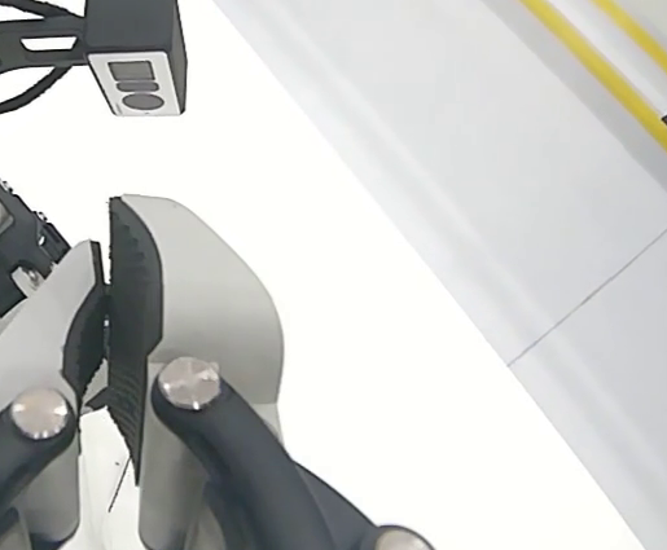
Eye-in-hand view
(1) More than 0.81 m between the camera and the spot at pixel 321,58? (yes/no)
Solution: yes
(2) Along the viewing direction, how far away is the spot at pixel 62,291? (Unit: metres)
Solution: ~0.10 m
(3) What's farther from the viewpoint: the spot at pixel 448,263 or the spot at pixel 500,108?
Solution: the spot at pixel 500,108
(4) What is the depth value of the spot at pixel 538,285? (Unit: metres)
Solution: ~1.54 m
(5) camera to the spot at pixel 330,441 distance pls
(Unit: metres)
Solution: ~0.43 m
(6) Need depth of the spot at pixel 508,388 from the camera. (Unit: metres)
Solution: ~0.51 m
(7) I'd like to know the distance between the spot at pixel 62,291 and the spot at pixel 321,58. (Unit: metres)
Solution: ~1.55 m
